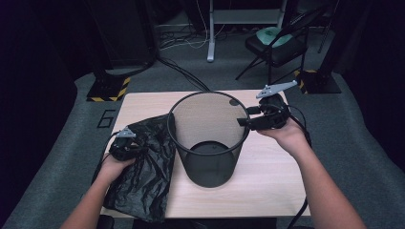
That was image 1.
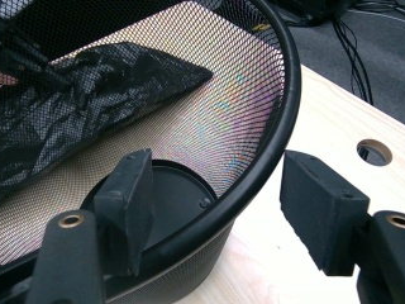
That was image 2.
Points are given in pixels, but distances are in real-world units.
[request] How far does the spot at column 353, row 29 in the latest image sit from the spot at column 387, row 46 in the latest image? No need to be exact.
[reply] about 0.22 metres
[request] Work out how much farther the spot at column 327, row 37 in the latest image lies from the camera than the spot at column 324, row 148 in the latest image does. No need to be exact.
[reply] about 1.21 metres
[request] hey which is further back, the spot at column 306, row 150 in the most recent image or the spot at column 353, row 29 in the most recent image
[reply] the spot at column 353, row 29 in the most recent image
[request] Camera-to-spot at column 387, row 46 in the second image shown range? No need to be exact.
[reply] about 1.59 metres
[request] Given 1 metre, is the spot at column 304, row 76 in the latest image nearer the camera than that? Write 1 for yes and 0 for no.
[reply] 1
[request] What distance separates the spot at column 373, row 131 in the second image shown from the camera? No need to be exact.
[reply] about 0.45 metres
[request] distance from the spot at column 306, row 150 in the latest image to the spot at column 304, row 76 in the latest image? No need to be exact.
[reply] about 0.17 metres
